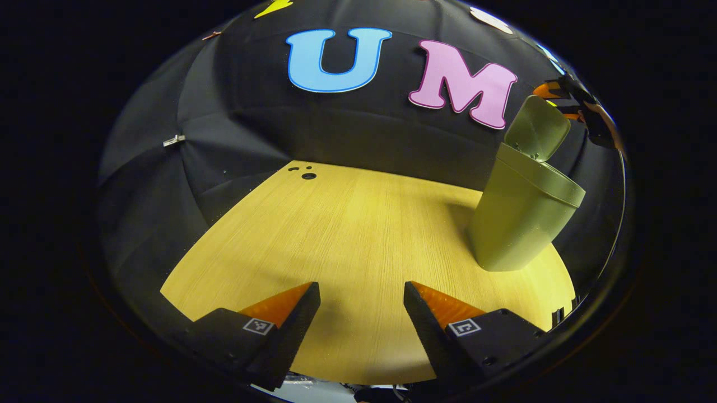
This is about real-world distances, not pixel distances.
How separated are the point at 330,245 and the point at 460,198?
1.761 ft

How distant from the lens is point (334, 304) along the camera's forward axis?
0.251m

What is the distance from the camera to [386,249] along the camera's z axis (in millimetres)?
372

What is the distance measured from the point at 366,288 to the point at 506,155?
40.4 centimetres

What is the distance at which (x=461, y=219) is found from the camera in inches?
19.51

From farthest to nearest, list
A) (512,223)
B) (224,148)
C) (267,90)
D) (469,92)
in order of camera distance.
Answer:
(224,148), (267,90), (469,92), (512,223)

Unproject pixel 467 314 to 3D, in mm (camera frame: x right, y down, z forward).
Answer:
(69, 79, 79)

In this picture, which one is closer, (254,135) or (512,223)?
(512,223)

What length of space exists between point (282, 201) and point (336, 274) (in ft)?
0.976

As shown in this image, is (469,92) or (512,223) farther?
(469,92)

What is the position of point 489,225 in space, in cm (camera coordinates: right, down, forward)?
(29.3, 5.0, 32.5)

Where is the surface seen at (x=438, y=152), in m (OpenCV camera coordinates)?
(0.279, -0.216, 0.563)

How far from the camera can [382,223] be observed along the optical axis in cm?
45.0

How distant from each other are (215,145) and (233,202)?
0.304 meters

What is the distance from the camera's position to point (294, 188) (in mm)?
549

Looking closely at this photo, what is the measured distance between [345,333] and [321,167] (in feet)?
2.165

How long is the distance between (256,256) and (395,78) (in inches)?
25.21

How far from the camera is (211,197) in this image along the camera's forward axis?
580 millimetres

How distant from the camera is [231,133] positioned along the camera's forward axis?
53.3 cm

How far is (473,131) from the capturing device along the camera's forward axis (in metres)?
0.465

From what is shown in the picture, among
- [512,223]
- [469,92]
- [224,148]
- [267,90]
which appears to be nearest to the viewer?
[512,223]

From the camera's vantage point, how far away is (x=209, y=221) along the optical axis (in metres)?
0.598
